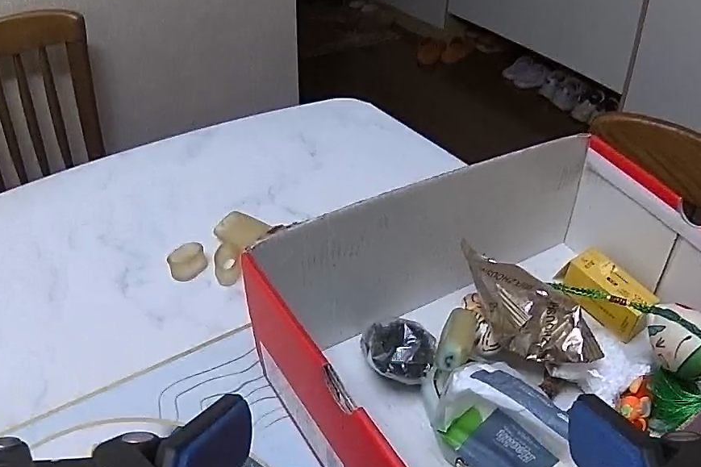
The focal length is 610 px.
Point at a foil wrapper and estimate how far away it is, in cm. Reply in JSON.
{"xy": [540, 324], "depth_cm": 37.0}
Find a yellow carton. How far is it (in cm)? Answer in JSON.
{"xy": [589, 269], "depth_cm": 44.3}
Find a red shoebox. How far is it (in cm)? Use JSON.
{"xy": [347, 269], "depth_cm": 38.1}
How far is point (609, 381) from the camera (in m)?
0.375
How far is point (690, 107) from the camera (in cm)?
188.2
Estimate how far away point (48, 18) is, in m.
0.909
